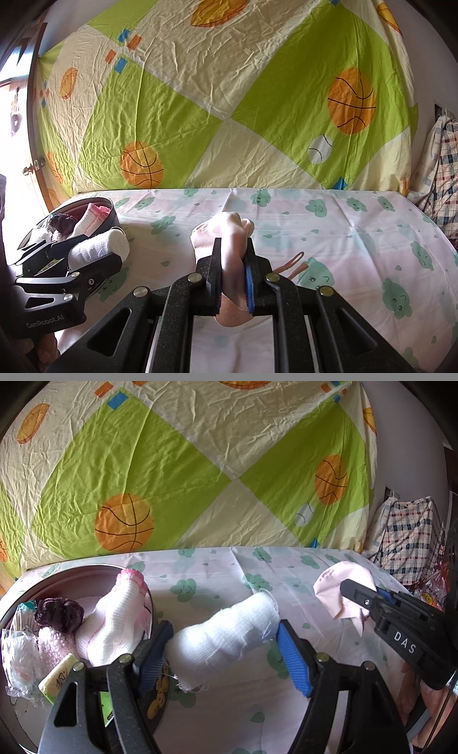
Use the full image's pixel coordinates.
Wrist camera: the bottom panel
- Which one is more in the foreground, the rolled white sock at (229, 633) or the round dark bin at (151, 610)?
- The rolled white sock.
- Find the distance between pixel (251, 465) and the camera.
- 325mm.
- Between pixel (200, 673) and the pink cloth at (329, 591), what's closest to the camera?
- Pixel (200, 673).
